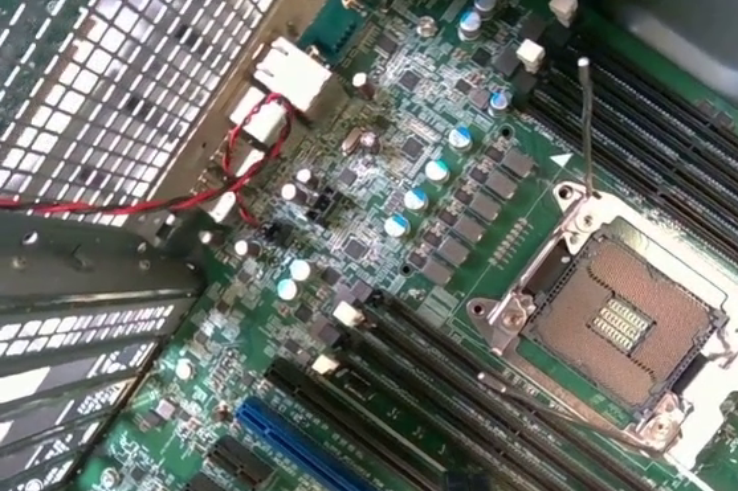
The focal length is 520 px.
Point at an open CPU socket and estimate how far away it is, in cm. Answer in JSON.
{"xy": [618, 315], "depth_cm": 20.3}
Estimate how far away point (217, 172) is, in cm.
20.1
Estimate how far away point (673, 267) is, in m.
0.201
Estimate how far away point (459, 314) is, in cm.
20.8
